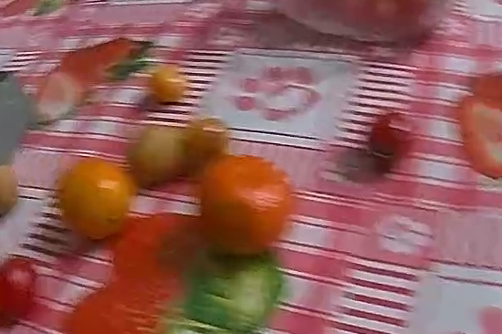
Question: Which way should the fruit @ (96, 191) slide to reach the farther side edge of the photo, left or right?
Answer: right

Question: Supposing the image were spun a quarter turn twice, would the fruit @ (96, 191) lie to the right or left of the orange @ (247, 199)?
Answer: right

